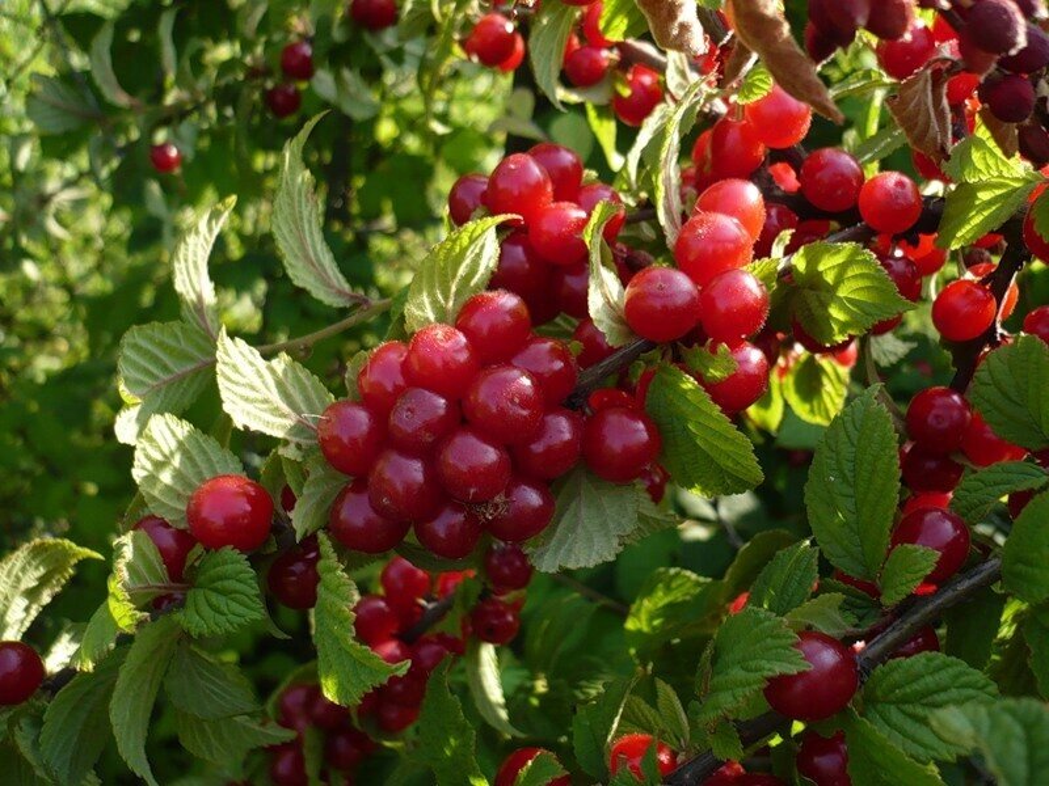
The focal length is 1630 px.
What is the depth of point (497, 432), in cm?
23.7
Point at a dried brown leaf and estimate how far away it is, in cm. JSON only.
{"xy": [925, 112], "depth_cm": 24.3}
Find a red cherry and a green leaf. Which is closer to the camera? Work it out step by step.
Red cherry: at (816, 680), depth ~ 22.9 cm
Green leaf: at (306, 229), depth ~ 27.9 cm
Comparison: 22.9 < 27.9
Closer: red cherry
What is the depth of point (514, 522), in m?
0.243
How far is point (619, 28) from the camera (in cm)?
28.5
